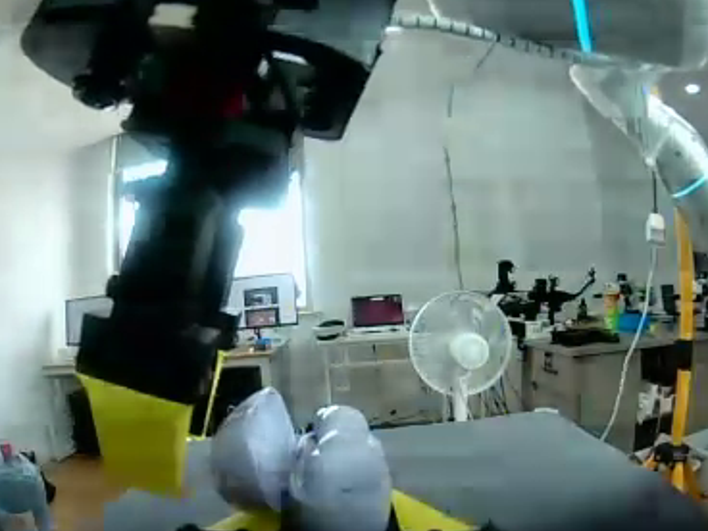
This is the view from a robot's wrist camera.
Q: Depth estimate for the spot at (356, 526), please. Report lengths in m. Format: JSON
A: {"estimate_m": 0.07}
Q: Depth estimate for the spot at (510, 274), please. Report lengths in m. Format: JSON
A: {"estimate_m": 2.01}
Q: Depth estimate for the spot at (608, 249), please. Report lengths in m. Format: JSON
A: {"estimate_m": 2.80}
